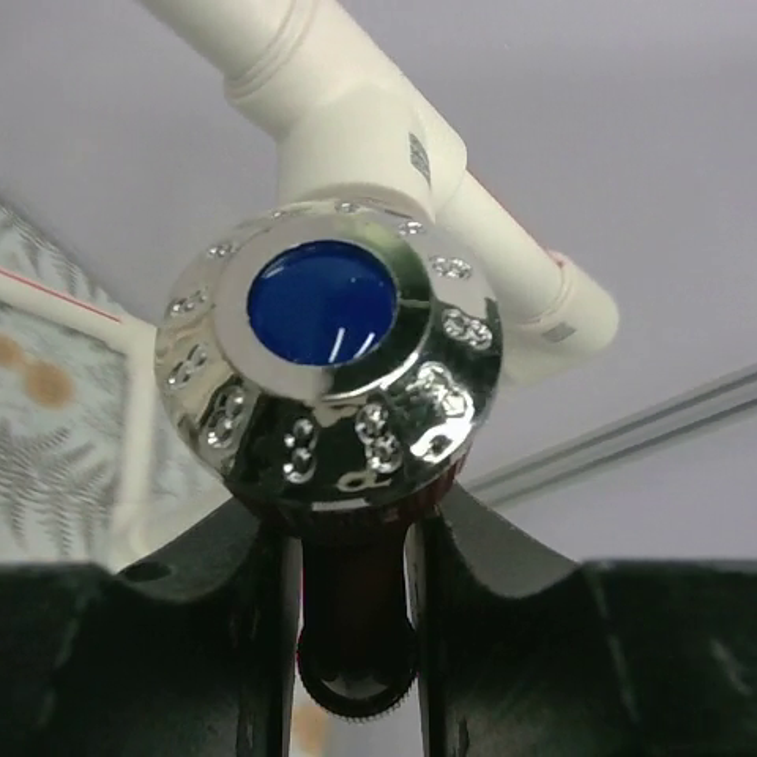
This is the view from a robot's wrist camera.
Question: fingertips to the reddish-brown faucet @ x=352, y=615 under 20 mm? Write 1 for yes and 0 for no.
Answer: 0

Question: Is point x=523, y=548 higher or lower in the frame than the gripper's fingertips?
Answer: lower

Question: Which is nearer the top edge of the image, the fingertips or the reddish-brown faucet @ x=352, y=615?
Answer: the fingertips

